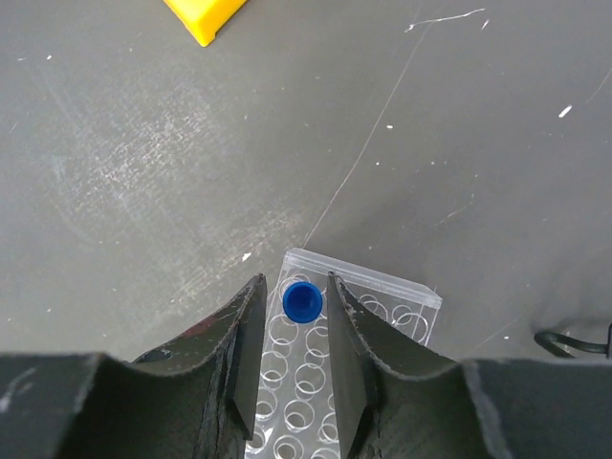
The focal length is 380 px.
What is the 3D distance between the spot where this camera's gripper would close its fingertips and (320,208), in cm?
6.9

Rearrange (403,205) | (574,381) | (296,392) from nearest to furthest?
(574,381), (296,392), (403,205)

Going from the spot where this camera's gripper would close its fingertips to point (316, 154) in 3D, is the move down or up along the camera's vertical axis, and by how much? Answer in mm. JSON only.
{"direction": "up", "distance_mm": 63}

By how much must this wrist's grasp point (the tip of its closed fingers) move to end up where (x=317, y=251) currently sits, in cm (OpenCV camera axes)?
(1.0, -1.0, 6.0)

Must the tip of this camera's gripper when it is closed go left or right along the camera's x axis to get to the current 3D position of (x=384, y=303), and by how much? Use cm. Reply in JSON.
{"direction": "right", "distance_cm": 4.0}

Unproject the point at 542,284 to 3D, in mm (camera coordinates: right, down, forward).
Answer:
(126, 28, 197)

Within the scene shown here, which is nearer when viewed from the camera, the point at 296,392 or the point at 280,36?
the point at 296,392

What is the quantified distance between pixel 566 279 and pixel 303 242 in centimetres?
14.1

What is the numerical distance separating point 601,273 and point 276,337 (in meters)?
0.172

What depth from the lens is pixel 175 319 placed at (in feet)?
0.721

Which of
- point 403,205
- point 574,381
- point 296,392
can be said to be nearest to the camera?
point 574,381

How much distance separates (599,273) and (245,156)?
19.9cm

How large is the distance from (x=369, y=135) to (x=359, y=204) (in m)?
0.038

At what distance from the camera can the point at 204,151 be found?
8.42 inches

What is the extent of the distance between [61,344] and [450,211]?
0.244 metres

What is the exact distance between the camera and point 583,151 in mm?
192

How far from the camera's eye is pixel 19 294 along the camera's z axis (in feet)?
0.755

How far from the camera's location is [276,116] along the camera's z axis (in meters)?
0.209

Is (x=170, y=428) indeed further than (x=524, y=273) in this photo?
No

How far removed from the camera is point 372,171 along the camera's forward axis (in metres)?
0.204

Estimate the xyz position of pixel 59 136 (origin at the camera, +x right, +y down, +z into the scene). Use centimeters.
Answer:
(-14.8, -5.8, 22.3)

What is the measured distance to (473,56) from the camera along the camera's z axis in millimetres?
196

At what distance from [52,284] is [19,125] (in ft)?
0.324

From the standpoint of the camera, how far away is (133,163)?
0.219 meters

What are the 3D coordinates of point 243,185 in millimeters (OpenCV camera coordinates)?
(-35, -26, 212)

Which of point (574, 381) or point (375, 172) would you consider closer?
point (574, 381)

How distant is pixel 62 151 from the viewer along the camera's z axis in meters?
0.223
